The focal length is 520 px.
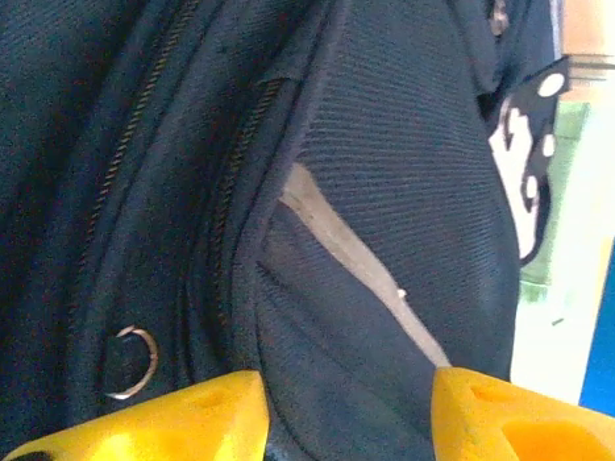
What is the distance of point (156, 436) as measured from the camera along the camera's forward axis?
74 mm

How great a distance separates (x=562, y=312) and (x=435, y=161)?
1.858ft

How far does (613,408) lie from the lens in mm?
665

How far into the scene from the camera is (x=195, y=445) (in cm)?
6.8

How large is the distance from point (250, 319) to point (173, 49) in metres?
0.053

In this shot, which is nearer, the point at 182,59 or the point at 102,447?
the point at 102,447

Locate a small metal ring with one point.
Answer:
[131,361]

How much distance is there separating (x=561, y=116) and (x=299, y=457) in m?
0.525

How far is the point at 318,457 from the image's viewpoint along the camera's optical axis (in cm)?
11.1

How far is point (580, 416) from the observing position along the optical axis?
0.229ft

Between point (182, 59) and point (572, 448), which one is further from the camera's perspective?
point (182, 59)

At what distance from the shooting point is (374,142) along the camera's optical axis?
0.433 ft

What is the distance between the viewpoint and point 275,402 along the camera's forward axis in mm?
101

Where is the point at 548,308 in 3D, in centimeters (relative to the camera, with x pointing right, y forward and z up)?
(26.1, 55.0, -8.5)

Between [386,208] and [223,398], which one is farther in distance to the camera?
[386,208]

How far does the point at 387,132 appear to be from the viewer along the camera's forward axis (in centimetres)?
13.6

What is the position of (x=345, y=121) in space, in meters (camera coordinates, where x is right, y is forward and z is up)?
(0.009, 0.121, 0.026)

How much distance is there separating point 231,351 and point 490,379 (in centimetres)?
4.5
